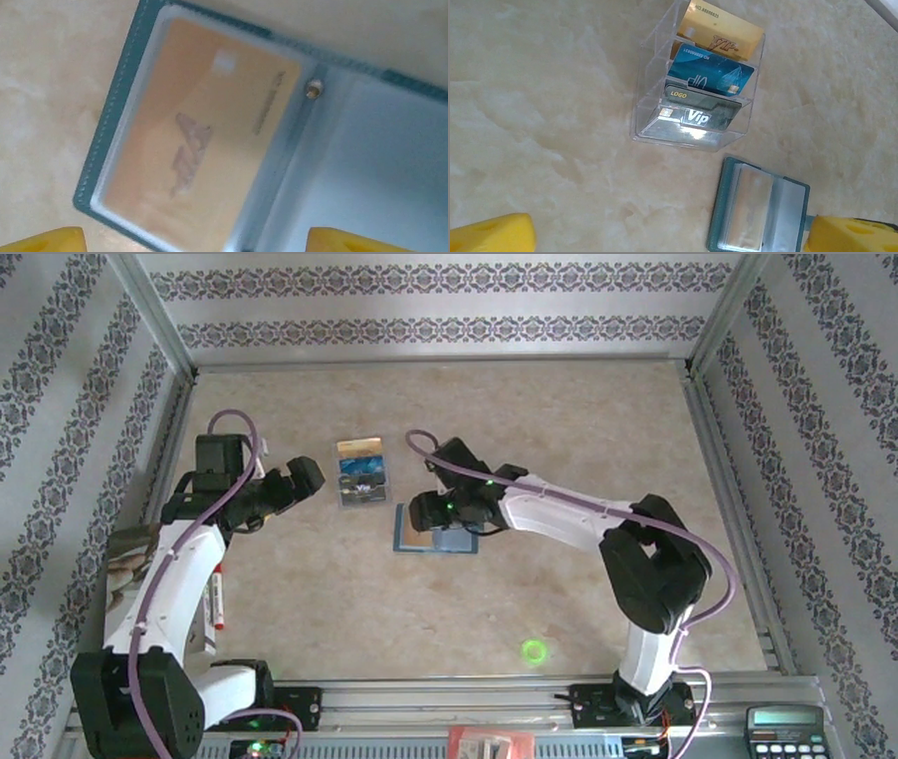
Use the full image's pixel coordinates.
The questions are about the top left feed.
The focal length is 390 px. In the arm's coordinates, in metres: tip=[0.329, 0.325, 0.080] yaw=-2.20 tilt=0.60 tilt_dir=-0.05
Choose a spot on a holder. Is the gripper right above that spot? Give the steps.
Holder: at (304, 154)
Spot straight below the gripper: (249, 198)
Offset right in the image ≈ 0.021 m
Offset up in the image ≈ 0.017 m
Image right, in the arm's axes = (cos(yaw), sin(yaw)) = (cos(-2.20), sin(-2.20)) = (-0.589, -0.808)
Image up, in the arm's axes = (-sin(yaw), cos(yaw)) = (0.808, -0.589)
Move = offset right × image right + offset up × image up = 0.021 × (-0.589, -0.808) + 0.017 × (0.808, -0.589) = (0.001, -0.027) m
New position = tip + move = (0.329, 0.325) + (0.001, -0.027) = (0.330, 0.298) m
Distance to move = √(0.001² + (-0.027)²) = 0.027 m
Lined up (within 0.02 m)? 0.027 ≥ 0.02, so no
